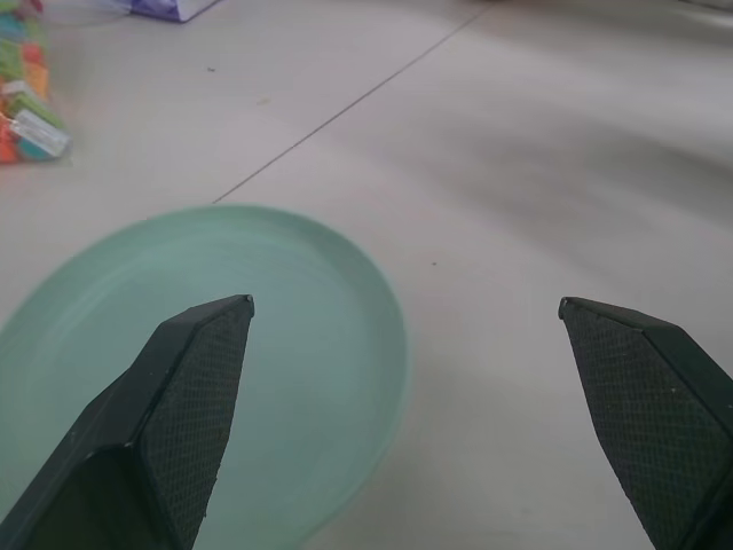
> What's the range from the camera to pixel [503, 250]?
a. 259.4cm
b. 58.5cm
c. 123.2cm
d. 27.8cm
d
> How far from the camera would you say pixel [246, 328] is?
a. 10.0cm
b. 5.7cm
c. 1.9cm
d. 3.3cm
a
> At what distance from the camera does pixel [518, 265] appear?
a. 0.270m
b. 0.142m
a
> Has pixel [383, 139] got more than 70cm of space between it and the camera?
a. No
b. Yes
a
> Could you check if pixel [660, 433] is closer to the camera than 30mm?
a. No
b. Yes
a
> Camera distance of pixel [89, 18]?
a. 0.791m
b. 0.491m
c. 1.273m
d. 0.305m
b
